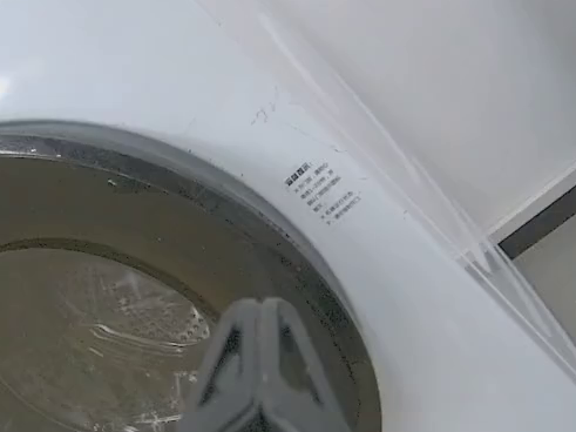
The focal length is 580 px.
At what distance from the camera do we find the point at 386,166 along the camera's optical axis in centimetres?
46.7

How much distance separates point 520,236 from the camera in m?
0.974

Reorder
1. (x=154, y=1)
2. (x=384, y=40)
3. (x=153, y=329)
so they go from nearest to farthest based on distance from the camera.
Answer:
(x=154, y=1)
(x=153, y=329)
(x=384, y=40)

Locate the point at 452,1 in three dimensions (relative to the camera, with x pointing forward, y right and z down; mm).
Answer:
(839, 222, -290)

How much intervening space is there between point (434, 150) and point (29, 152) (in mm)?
684

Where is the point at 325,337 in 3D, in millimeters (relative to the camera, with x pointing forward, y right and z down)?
(397, 26, 84)

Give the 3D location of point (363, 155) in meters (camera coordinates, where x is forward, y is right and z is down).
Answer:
(0.403, 0.050, -0.040)

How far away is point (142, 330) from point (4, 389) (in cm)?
16.1

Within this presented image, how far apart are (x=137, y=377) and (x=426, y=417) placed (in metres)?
0.267

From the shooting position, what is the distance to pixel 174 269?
15.69 inches

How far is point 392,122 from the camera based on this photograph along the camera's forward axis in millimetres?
905

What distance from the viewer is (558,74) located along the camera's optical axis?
2.873ft

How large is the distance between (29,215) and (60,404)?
0.820 ft

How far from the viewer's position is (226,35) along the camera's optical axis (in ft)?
1.194

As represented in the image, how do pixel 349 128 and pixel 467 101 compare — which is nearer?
pixel 349 128

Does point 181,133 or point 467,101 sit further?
point 467,101

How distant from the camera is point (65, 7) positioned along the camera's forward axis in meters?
0.362

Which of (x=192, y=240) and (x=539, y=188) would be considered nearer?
(x=192, y=240)

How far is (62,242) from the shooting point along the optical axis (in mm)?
402

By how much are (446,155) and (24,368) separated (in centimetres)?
67.9

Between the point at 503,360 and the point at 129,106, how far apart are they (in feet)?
1.125

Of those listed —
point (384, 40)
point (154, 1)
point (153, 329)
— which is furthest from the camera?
point (384, 40)

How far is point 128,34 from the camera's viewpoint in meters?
0.365
